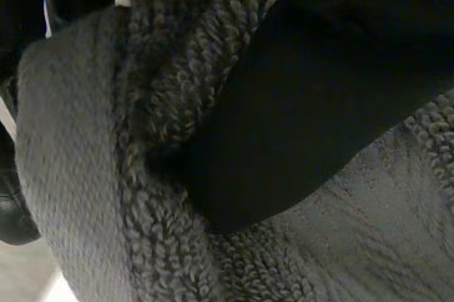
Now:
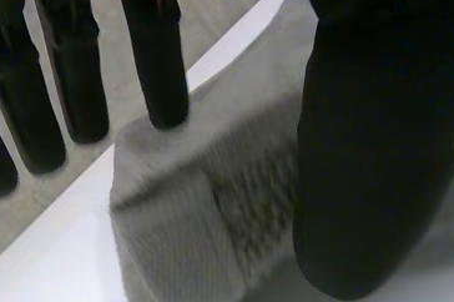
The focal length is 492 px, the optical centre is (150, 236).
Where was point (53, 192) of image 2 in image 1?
[35, 289]
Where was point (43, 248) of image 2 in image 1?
out of view
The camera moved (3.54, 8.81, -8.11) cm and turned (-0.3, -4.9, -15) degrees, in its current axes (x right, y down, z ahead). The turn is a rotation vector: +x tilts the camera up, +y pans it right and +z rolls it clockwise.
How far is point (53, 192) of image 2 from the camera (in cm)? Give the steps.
Same point in image 1: (35, 289)
Lens distortion: small
With the camera's turn undone = (35, 289) rotated by (0.3, 4.9, 15) degrees = (69, 260)
Disparity in y = 260 - 192 = 68 px
Pixels from centre = 260 - 236 = 24 px
Depth = (focal length * move down - pixels from centre * move ahead) / disparity = (492 * 8.81 - 24 * (-8.11)) / 68 = (4334.52 - (-194.64)) / 68 = 4529.16 / 68 = 66.6 cm
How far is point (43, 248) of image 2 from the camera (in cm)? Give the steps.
Same point in image 1: out of view, so can't triangulate
Estimated depth ≈ 54.7 cm
